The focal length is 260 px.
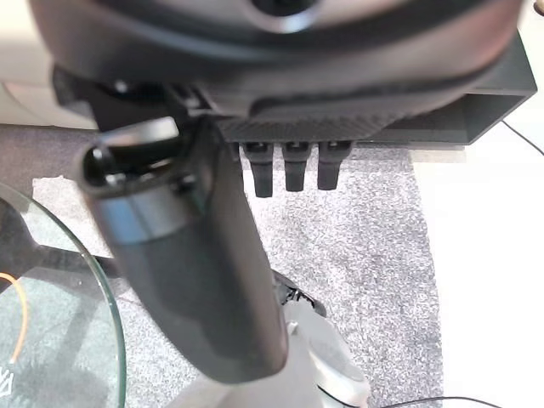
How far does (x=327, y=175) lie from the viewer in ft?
0.465

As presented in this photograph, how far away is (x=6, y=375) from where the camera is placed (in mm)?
224

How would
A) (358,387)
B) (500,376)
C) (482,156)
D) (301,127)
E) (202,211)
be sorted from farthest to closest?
(482,156) → (500,376) → (358,387) → (301,127) → (202,211)

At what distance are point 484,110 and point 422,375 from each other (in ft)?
1.928

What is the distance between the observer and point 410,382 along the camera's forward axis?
50.8 centimetres

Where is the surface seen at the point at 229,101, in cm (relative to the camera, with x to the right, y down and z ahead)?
(-0.8, -2.1, 5.0)

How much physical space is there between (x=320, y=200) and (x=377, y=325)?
308 millimetres

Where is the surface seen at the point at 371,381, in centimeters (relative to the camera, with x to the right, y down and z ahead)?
(20.5, 34.4, 51.3)

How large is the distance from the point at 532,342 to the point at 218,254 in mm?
782

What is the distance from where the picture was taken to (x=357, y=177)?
651 mm

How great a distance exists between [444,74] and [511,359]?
0.738 meters

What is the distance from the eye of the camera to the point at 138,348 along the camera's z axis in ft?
1.782

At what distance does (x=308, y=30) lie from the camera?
40mm

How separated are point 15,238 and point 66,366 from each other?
0.487 feet

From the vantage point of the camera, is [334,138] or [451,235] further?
[451,235]

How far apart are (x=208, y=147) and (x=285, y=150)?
8.9 cm

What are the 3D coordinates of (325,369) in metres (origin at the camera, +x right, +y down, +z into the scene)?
(0.045, 0.130, 0.208)

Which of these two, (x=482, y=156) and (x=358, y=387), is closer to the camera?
(x=358, y=387)

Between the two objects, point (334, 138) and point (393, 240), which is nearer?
point (334, 138)

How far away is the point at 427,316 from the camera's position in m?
0.548

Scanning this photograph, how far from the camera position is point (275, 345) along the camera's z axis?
0.252 feet

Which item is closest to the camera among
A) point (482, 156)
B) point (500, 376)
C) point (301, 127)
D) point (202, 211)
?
point (202, 211)

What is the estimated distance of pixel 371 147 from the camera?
674 mm
